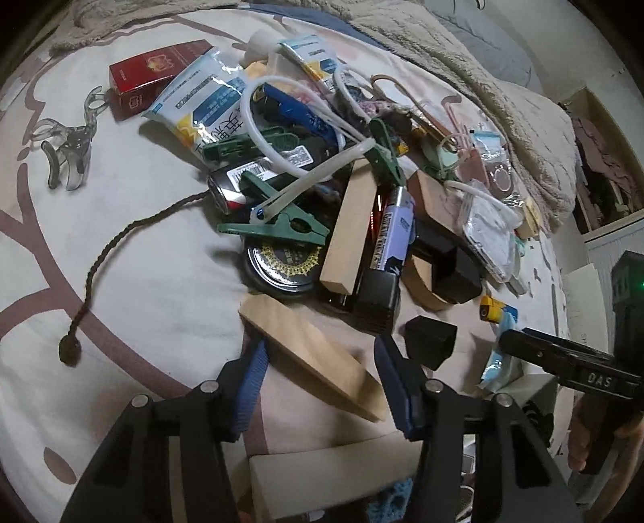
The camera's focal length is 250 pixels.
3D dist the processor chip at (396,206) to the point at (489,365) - No processor chip in this image.
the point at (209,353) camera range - 102 mm.
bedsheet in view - Yes.
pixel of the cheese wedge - No cheese wedge in view.
